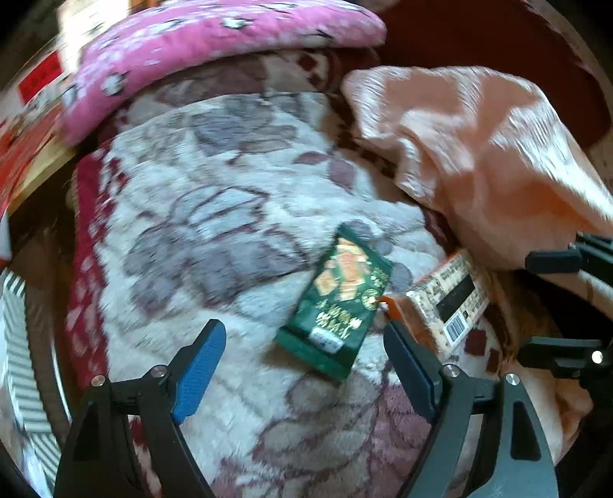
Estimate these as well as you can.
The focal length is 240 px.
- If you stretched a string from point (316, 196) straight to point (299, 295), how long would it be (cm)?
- roughly 9.4 cm
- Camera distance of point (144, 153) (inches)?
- Around 8.2 in.
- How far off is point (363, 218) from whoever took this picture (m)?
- About 0.180 m from the camera.
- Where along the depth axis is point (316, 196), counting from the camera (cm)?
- Its depth is about 20.3 cm.
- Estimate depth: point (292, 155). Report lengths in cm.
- Its depth is about 23.4 cm.
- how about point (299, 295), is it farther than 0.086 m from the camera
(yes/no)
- yes
